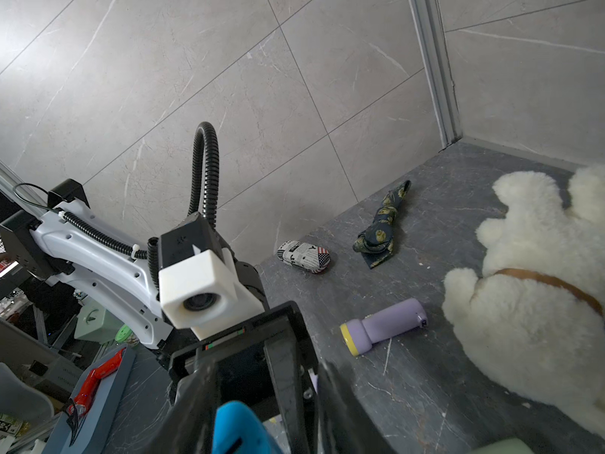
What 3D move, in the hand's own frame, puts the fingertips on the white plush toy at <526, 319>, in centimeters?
23.7 centimeters right; 8.8 centimeters down; 11.4 centimeters forward
